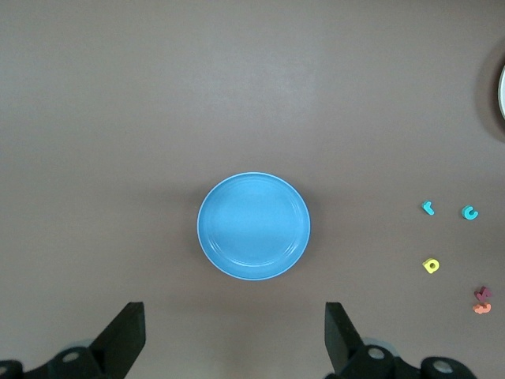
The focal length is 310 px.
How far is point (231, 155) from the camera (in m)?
0.534
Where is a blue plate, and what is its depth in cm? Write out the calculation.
Position in the image: (253, 225)
Opposite edges: (197, 226), (309, 226)
Apparent size = 309 − 197 = 112 px
Actual size ≈ 19.7 cm
Distance from the camera = focal length × actual size ÷ apparent size = 310 × 19.7 ÷ 112 = 54.5 cm
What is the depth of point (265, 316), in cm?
59.7
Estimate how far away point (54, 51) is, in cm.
50.1
